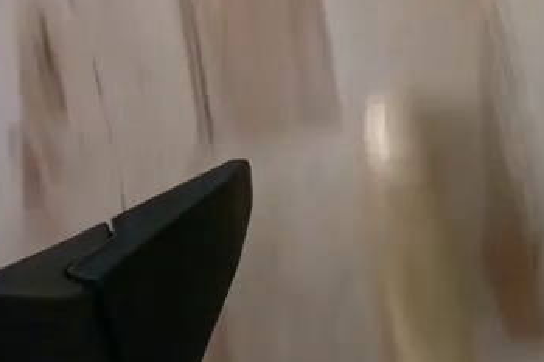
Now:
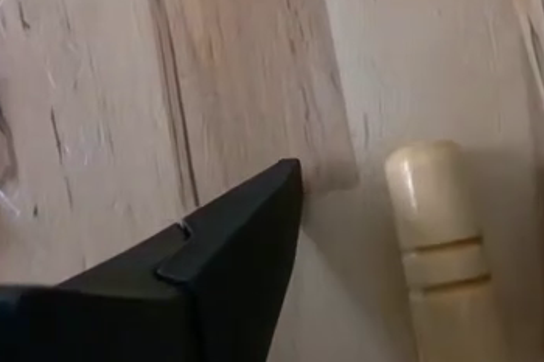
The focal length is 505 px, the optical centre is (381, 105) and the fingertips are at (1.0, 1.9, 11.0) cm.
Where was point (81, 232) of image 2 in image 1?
[118, 161]
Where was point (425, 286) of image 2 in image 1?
[389, 218]
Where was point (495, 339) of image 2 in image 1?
[439, 263]
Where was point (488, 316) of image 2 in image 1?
[436, 245]
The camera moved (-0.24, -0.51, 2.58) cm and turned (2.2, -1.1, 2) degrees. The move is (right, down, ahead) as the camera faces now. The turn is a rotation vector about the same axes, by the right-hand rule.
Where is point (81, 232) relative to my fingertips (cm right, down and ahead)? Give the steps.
Match in image 1: (118, 161)
Lens distortion: small
Without the rotation = (118, 161) rotated by (-2.2, 1.1, -2) degrees = (131, 189)
Shift in x = 131 - 81 = 50 px
Pixels from centre = 131 - 381 = -250 px
Depth = (focal length * move right - pixels from centre * move ahead) / shift = (505 * (-0.24) - (-250) * 2.58) / 50 = (-121.2 - (-645)) / 50 = 523.8 / 50 = 10.5 cm
Right of the camera = (x - centre x) * depth / focal length = (81 - 381) * 10.5 / 505 = -6.2 cm
Down from the camera = (y - centre y) * depth / focal length = (232 - 105) * 10.5 / 505 = 2.6 cm
Offset = (right, down, depth) - fingertips = (-6.2, 2.6, 10.5) - (1.0, 1.9, 11.0) = (-7.2, 0.7, -0.5) cm
Between the fingers? no
